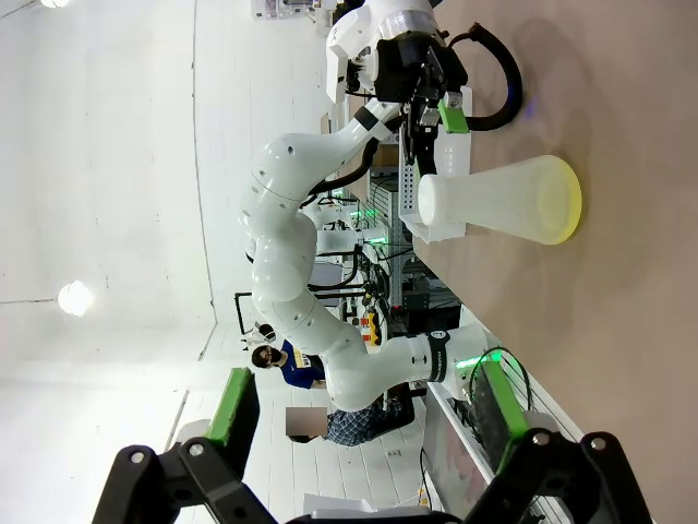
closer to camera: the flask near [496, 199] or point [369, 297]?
The flask near [496, 199], it seems.
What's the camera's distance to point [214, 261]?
It's about 4.81 m away.
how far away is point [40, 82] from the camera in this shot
I'd say 3.57 m.
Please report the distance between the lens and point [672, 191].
Depth: 0.25 m.
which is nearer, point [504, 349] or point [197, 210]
point [504, 349]
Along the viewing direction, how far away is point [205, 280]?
Looks like 4.85 m.
